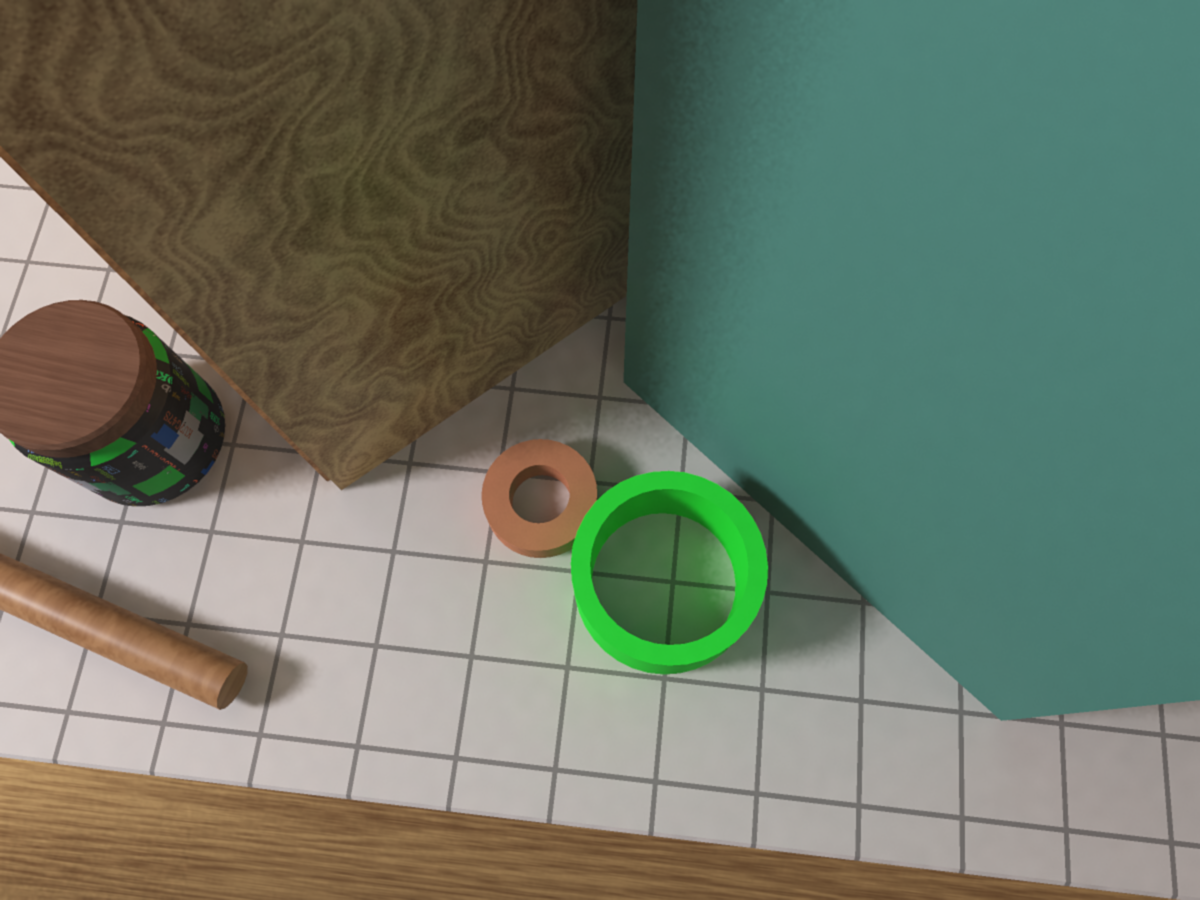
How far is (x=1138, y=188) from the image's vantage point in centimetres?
18.6

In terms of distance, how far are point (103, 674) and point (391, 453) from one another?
0.605 ft

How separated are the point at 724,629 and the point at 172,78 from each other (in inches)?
12.43

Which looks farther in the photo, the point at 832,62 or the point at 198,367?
the point at 198,367

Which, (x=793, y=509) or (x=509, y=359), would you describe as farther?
(x=509, y=359)

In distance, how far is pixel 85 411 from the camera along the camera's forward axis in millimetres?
425

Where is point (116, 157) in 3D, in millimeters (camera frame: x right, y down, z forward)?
(-129, -78, 248)

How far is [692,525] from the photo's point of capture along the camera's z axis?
50.2 cm

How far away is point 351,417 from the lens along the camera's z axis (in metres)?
0.449

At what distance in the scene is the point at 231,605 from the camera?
0.490m

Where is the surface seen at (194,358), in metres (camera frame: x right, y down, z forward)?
(-0.234, -0.053, 0.536)

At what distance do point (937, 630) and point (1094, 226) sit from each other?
28.2cm

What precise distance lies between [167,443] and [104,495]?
0.056m

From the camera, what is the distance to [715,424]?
466 millimetres

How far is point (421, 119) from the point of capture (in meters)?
0.312

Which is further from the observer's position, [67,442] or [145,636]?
[145,636]

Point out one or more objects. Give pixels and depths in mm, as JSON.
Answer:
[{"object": "jar", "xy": [107, 404], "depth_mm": 426}]

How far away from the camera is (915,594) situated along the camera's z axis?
0.431m
